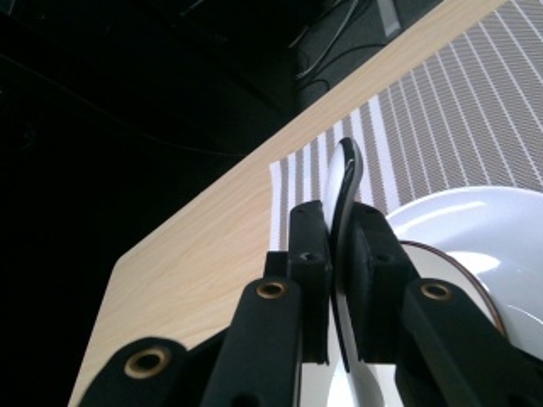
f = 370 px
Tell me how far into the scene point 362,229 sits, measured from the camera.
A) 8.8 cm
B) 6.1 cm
A

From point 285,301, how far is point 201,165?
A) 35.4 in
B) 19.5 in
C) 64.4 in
C

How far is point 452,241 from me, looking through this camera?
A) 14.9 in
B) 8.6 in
B

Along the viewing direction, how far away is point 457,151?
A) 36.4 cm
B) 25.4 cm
B

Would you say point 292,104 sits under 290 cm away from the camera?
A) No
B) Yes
B

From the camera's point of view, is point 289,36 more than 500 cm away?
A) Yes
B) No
B

